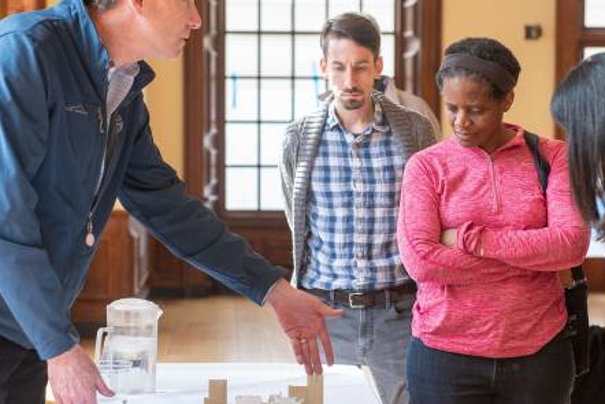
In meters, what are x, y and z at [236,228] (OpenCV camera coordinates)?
(-0.58, 0.23, 11.76)

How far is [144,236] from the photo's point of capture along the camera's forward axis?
1051cm

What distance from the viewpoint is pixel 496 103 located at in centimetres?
312

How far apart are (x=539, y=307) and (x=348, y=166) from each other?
0.84m

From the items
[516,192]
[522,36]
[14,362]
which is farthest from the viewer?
[522,36]

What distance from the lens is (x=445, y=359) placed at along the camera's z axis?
3058 mm

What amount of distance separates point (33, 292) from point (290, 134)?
163 centimetres

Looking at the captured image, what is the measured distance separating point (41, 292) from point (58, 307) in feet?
0.13

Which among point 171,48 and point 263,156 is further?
point 263,156

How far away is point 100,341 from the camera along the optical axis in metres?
2.92

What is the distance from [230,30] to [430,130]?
8.21m

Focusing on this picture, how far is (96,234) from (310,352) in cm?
50

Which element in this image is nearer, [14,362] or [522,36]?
[14,362]

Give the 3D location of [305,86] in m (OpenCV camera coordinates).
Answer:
(0.03, -1.01, 11.93)

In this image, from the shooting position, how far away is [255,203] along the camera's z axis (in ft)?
39.0

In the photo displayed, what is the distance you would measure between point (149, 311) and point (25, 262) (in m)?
0.75

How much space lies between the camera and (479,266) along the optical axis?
3069 mm

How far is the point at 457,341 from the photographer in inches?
120

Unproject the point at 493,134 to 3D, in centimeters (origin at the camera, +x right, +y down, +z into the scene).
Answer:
(45, -16, 315)

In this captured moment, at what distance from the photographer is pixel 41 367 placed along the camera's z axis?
2.75 meters

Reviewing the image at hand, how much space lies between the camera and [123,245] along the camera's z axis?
355 inches

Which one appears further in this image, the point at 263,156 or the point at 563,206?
the point at 263,156

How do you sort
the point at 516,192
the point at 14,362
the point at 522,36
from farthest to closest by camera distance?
1. the point at 522,36
2. the point at 516,192
3. the point at 14,362
